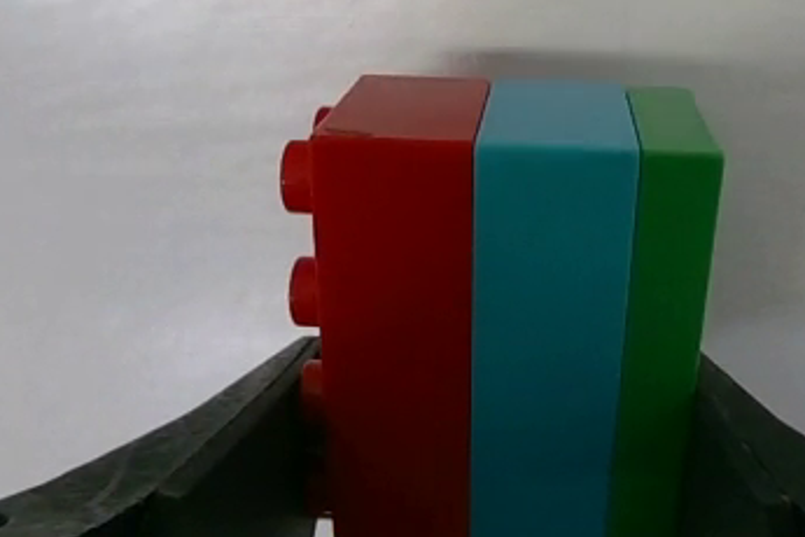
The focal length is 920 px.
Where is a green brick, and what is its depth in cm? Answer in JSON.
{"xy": [682, 169], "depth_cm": 10.4}
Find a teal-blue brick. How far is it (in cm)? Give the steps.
Position in the image: (558, 141)
Endpoints: (474, 327), (624, 329)
Size in pixels = sqrt((624 - 474)^2 + (329 - 327)^2) = 150 px
Actual size: about 1.8 cm
Depth = focal length * actual size / size in pixels = 920 * 1.8 / 150 = 11.0 cm
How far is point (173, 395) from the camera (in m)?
0.181
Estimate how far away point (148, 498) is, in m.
0.083
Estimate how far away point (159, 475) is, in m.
0.089
